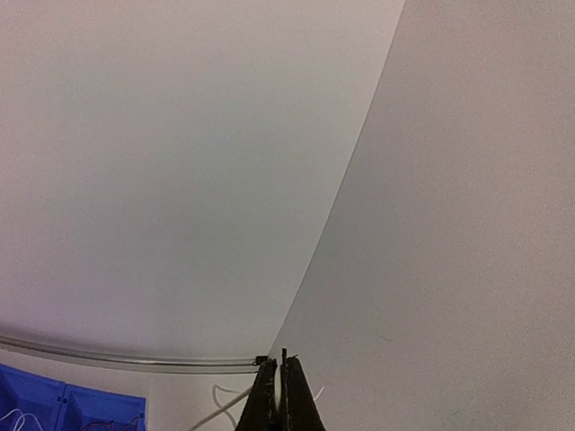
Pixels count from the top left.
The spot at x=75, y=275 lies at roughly 49.1 cm from the camera.
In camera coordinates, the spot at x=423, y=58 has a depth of 37.6 cm.
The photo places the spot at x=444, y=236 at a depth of 33.1 cm.
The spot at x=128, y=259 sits 50.8 cm from the camera.
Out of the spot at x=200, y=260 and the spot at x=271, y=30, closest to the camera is the spot at x=271, y=30.
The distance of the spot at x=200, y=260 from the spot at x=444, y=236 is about 41.0 cm.
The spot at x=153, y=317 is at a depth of 58.9 cm.
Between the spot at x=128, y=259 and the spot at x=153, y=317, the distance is 15.6 cm.
